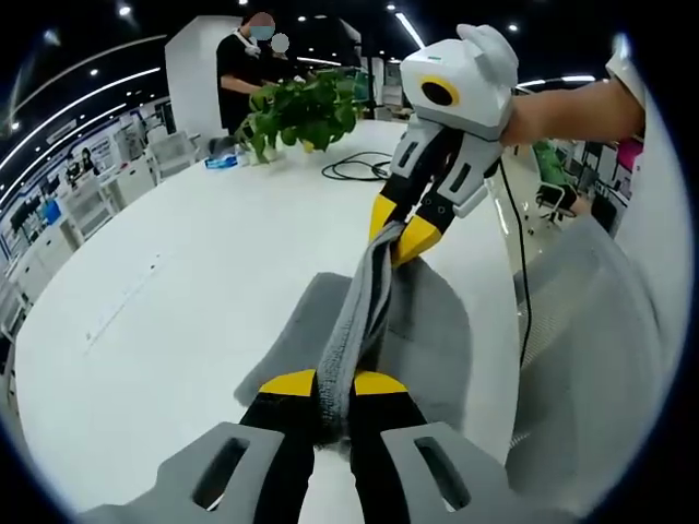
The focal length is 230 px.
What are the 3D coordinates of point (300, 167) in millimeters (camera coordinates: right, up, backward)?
(-128, 292, -646)

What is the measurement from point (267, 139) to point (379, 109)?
2.673 m

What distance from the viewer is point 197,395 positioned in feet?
0.597

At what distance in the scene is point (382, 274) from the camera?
138mm

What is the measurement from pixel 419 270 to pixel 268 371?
0.233 metres

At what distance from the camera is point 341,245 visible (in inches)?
14.37

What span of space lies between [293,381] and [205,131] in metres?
3.327

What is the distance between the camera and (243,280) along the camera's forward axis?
0.310m

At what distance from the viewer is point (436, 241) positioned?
0.513ft

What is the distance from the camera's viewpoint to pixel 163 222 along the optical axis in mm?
460

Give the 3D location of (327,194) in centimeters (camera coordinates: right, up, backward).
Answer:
(-3.6, 15.6, -49.9)

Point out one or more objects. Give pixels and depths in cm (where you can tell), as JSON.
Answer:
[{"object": "person", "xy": [246, 66]}, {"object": "black cable", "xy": [355, 166]}, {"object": "grey towel", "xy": [426, 328], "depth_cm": 24.7}, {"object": "potted green plant", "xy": [300, 115], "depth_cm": 52.5}, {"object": "grey mesh chair", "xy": [601, 349]}, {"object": "white table", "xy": [197, 284], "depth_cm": 30.4}]

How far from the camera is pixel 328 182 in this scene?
547 millimetres

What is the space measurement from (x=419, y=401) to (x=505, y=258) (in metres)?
0.298

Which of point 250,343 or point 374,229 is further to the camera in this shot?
point 250,343

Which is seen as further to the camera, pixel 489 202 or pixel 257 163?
pixel 257 163

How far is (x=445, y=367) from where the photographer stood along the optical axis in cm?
21.0

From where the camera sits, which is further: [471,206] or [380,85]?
[380,85]
